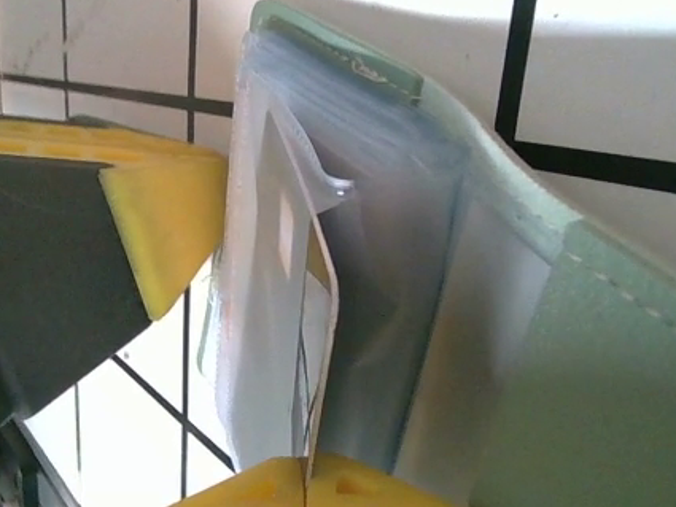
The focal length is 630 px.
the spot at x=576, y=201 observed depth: 9 cm
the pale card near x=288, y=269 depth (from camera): 11 cm
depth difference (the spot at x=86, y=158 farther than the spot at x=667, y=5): 4 cm
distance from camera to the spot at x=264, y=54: 13 cm
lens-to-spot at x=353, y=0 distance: 12 cm
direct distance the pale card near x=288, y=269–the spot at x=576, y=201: 5 cm
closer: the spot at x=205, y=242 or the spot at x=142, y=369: the spot at x=205, y=242
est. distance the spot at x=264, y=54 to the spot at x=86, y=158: 4 cm
